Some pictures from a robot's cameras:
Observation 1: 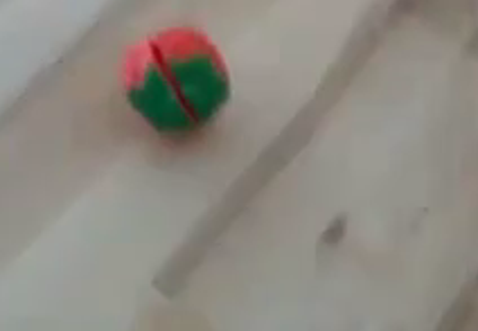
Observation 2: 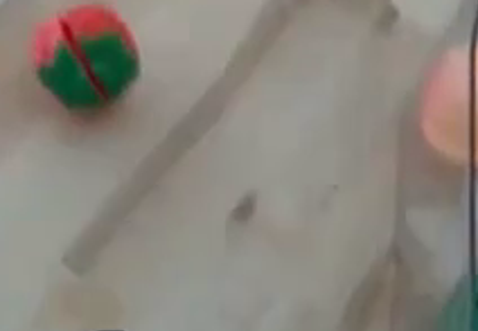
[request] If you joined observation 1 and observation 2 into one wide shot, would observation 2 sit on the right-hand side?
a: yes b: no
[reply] a
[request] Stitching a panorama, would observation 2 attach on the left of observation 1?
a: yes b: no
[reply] b
